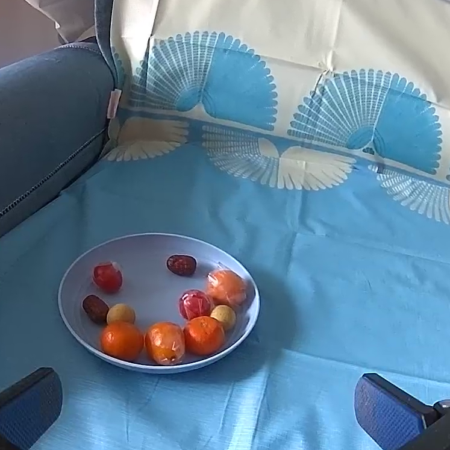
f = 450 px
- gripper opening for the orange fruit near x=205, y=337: 3.7 cm.
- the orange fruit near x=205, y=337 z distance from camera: 39.9 cm.
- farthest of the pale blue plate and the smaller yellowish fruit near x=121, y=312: The pale blue plate.
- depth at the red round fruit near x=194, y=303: 42.9 cm.
